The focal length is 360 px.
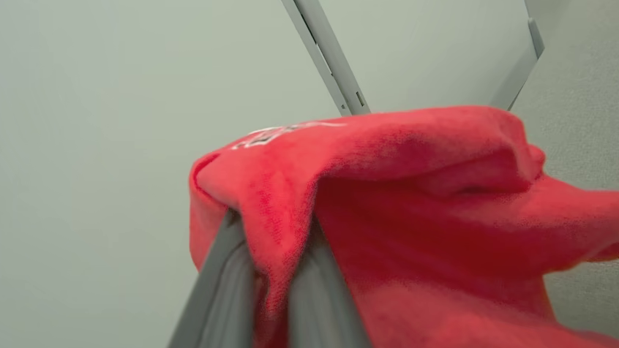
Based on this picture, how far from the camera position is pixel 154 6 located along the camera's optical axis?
471 mm

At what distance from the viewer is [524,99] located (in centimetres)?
75.5

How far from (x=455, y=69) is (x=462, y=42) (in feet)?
0.301

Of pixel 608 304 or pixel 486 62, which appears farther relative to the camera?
pixel 486 62

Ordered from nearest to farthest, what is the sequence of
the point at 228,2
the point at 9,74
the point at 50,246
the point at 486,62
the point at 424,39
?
the point at 9,74 < the point at 50,246 < the point at 228,2 < the point at 424,39 < the point at 486,62

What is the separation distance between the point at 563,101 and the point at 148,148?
71.3 cm

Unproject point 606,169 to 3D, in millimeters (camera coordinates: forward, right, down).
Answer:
(517, 397, -8)

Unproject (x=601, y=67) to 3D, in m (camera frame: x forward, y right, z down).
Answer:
(0.700, 0.540, -0.199)

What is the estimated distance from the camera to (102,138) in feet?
1.452

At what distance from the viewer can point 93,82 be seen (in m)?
0.427

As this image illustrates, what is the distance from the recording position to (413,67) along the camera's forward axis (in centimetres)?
91.7

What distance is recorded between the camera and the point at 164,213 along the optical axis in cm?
51.7

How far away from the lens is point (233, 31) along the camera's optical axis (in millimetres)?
567

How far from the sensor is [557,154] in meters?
0.579

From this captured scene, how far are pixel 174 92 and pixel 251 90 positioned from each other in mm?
143

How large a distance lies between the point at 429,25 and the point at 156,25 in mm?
737

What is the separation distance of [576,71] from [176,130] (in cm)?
76.2

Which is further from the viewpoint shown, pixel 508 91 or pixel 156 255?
pixel 508 91

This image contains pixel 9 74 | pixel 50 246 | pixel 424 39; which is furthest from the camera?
pixel 424 39

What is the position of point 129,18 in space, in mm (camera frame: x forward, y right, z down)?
(450, -246, -217)

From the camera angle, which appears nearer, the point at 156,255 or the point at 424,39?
the point at 156,255

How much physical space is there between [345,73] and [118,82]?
47.6cm

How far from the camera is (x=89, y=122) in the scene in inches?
16.93
